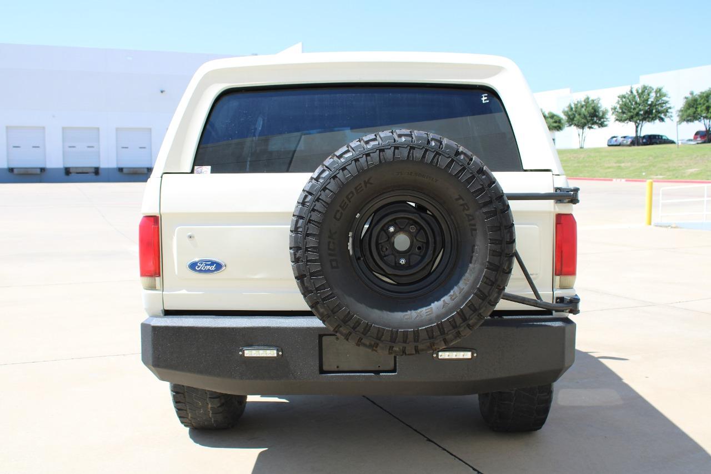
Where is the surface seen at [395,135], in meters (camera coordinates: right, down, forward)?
(0.16, -0.40, 2.85)

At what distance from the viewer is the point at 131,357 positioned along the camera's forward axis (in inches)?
222

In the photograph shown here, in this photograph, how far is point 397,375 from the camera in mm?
3154

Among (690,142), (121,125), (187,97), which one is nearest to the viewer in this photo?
(187,97)

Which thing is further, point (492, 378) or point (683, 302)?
point (683, 302)

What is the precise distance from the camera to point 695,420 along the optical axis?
168 inches

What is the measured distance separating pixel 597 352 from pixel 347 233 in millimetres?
3616

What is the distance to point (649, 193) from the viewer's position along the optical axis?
15.7 metres

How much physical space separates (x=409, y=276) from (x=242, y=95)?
1.30 m

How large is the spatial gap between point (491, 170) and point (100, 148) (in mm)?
47085

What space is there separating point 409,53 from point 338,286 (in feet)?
4.44

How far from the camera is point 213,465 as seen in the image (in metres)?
3.58

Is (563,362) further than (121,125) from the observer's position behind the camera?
No

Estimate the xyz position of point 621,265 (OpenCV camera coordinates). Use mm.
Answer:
(3769, 402, 10297)

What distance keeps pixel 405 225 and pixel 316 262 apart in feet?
1.32

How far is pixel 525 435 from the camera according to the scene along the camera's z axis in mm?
3955

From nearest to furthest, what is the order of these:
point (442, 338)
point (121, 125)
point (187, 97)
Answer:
1. point (442, 338)
2. point (187, 97)
3. point (121, 125)

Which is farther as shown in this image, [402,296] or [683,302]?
[683,302]

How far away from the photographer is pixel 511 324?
126 inches

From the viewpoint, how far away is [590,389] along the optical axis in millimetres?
4855

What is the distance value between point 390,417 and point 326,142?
1716 millimetres

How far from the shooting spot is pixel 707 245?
483 inches

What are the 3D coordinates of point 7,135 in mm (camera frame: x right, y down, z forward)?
(-21748, -6353, 45375)
